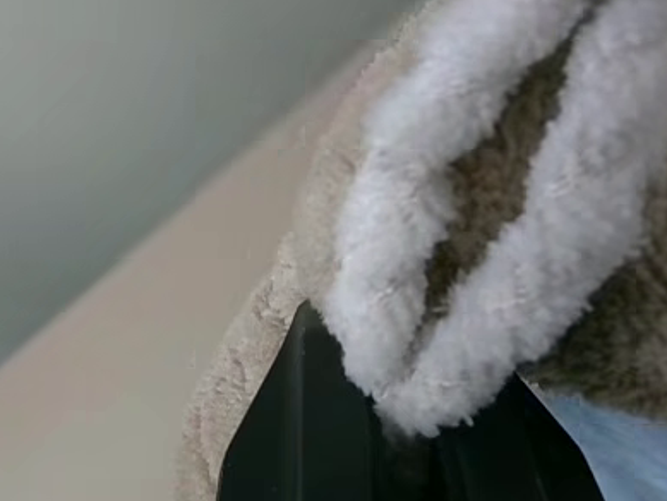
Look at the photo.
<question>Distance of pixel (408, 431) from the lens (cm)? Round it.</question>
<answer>6cm</answer>
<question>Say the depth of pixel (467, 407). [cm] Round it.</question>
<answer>6cm</answer>
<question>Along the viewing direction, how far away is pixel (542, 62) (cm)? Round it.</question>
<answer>6cm</answer>
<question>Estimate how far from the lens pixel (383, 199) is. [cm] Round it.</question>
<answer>6cm</answer>
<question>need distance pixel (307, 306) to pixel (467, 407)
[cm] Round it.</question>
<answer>2cm</answer>
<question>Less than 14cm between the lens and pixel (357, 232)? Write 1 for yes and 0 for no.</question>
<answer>1</answer>
